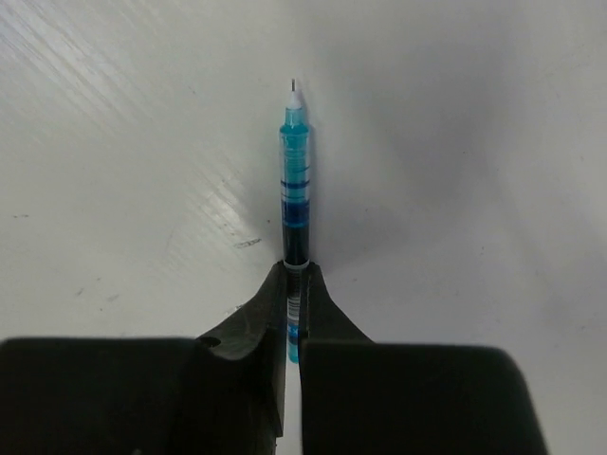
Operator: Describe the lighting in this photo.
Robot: Dim and soft, with a faint glare on the surface
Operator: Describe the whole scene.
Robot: A slim blue pen or mechanical pencil with a pointed tip is between the two black jaws of a gripper. Below it is a plain, pale surface with a few dark scuff marks. Nothing else is in view.
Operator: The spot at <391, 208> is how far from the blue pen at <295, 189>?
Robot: 3.6 centimeters.
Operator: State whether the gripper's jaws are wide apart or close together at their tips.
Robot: Close together
